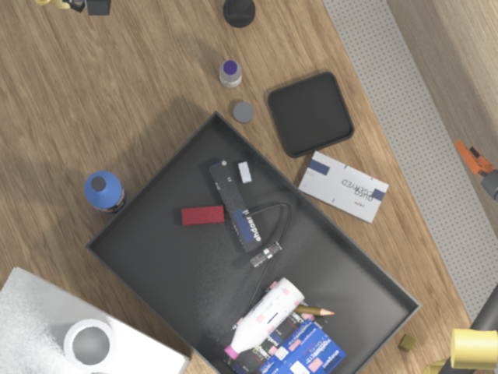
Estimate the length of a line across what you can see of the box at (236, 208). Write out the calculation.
Actual span ≈ 20.2 cm
Opposite edges: (216, 164), (255, 249)
Span in pixels = √((255 - 216)² + (249 - 164)²) = 94 px
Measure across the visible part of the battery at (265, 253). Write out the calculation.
Actual span ≈ 6.9 cm
Opposite edges: (252, 263), (279, 244)
Span in pixels = √((279 - 252)² + (263 - 244)²) = 33 px
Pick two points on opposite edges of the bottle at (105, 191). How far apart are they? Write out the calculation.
Actual span ≈ 7.4 cm
Opposite edges: (92, 205), (118, 179)
Span in pixels = √((118 - 92)² + (205 - 179)²) = 37 px
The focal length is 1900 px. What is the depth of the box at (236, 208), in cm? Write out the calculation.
Distance from the camera = focal length · actual span / span in pixels = 1900 · 20.2 / 94 = 408.3 cm
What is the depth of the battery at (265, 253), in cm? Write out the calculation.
Distance from the camera = focal length · actual span / span in pixels = 1900 · 6.9 / 33 = 397.3 cm
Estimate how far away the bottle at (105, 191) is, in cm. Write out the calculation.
Distance from the camera = focal length · actual span / span in pixels = 1900 · 7.4 / 37 = 380.0 cm
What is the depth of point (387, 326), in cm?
411.1
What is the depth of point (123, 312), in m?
4.117
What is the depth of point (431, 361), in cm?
410.7
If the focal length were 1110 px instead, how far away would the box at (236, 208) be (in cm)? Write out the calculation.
Distance from the camera = focal length · actual span / span in pixels = 1110 · 20.2 / 94 = 238.5 cm
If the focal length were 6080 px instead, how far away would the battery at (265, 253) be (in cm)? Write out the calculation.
Distance from the camera = focal length · actual span / span in pixels = 6080 · 6.9 / 33 = 1271.3 cm
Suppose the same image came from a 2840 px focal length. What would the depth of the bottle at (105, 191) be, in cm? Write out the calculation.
Distance from the camera = focal length · actual span / span in pixels = 2840 · 7.4 / 37 = 568.0 cm
